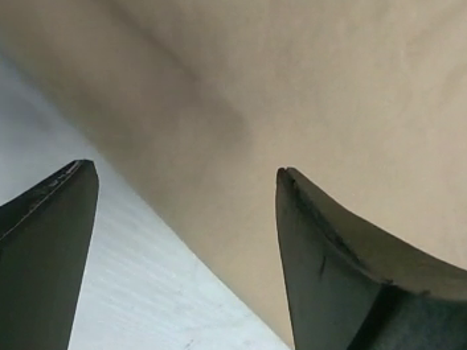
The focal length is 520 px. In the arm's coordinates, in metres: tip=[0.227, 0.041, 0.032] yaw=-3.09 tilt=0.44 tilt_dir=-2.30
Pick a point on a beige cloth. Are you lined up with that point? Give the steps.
Beige cloth: pixel (336, 17)
Spot straight below the gripper: (164, 135)
Offset right in the image ~ 0.056 m
Offset up in the image ~ 0.033 m
Image right, in the arm's axes = (cos(yaw), sin(yaw)) = (cos(-3.09), sin(-3.09)) = (-0.999, -0.052)
Image up, in the arm's axes = (-sin(yaw), cos(yaw)) = (0.052, -0.999)
Move = offset right * image right + offset up * image up = 0.056 * (-0.999, -0.052) + 0.033 * (0.052, -0.999) = (-0.054, -0.036) m
New position = tip + move = (0.227, 0.041) + (-0.054, -0.036) = (0.173, 0.005) m
Distance to move = sqrt((-0.054)**2 + (-0.036)**2) = 0.065 m
Lined up (within 0.02 m)? 0.065 >= 0.02, so no
